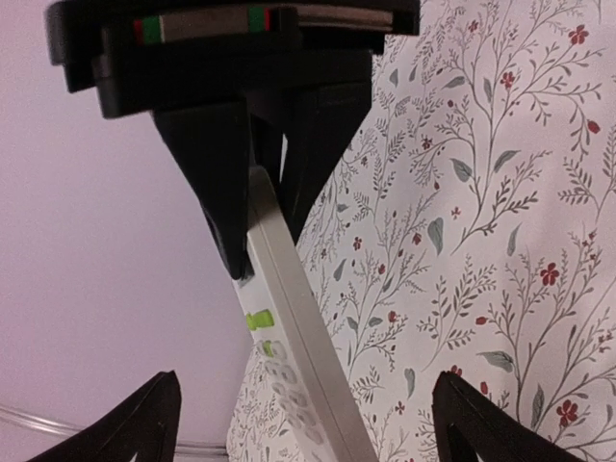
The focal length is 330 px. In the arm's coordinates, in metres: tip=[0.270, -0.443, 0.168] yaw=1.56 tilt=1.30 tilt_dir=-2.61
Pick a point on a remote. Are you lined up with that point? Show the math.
Remote: pixel (294, 327)
Where the gripper would land if it went straight down: (318, 396)
Gap right in the image: about 0.001 m
Gap up in the image: about 0.022 m
Image right, in the arm's axes = (cos(yaw), sin(yaw)) = (cos(1.56), sin(1.56)) = (0.011, 1.000)
Image up, in the arm's axes = (-sin(yaw), cos(yaw)) = (-1.000, 0.011)
Move = gap right * image right + gap up * image up = 0.001 * (0.011, 1.000) + 0.022 * (-1.000, 0.011) = (-0.022, 0.001) m
New position = tip + move = (0.270, -0.443) + (-0.022, 0.001) = (0.248, -0.442) m
Length of the move = sqrt((-0.022)^2 + 0.001^2) = 0.022 m
Lined up (within 0.02 m)? 0.022 >= 0.02, so no
